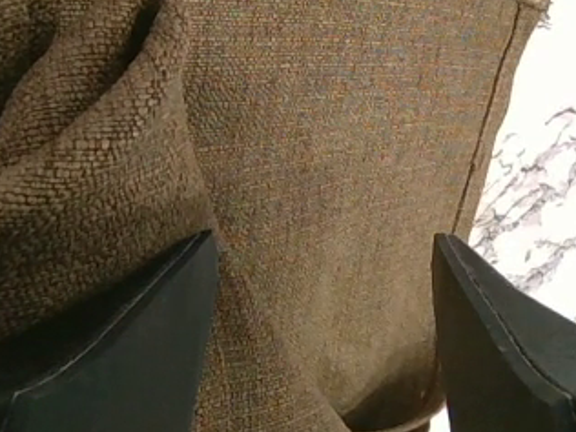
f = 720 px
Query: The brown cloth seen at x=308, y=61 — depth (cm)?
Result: About 15.9 centimeters from the camera.
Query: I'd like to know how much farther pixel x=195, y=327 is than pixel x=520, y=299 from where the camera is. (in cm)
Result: Roughly 3.3 centimeters.
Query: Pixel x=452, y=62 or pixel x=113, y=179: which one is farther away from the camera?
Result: Pixel x=452, y=62 is further.
